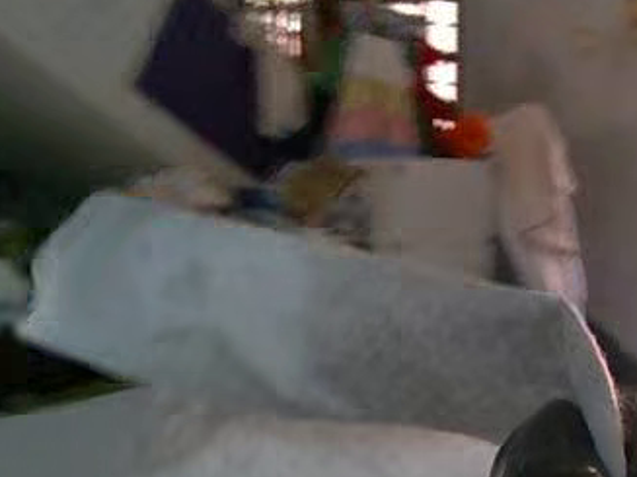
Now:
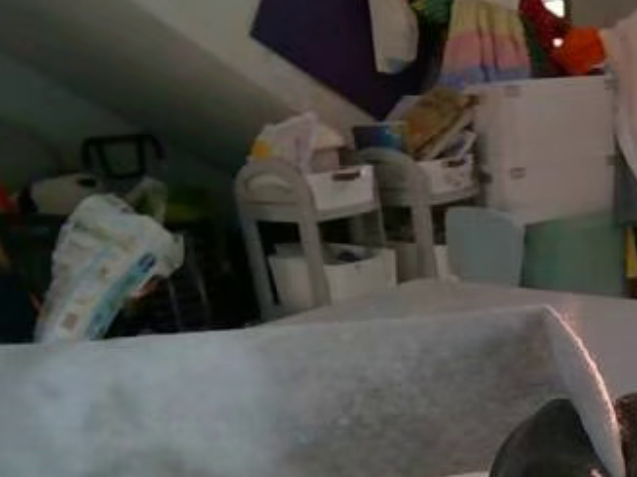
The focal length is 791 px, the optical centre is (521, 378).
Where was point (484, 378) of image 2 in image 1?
moved
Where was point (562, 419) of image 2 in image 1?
on the gripper
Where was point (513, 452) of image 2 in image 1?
on the gripper
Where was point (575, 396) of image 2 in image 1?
on the gripper
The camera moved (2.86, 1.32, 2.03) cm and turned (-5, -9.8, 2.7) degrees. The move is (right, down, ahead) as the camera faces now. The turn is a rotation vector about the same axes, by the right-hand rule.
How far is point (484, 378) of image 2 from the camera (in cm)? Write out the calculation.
In image 1: it moved, so can't triangulate
Depth ≈ 10.2 cm
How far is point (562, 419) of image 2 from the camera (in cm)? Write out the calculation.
In image 1: it moves with the camera, so can't triangulate
Depth ≈ 8.4 cm
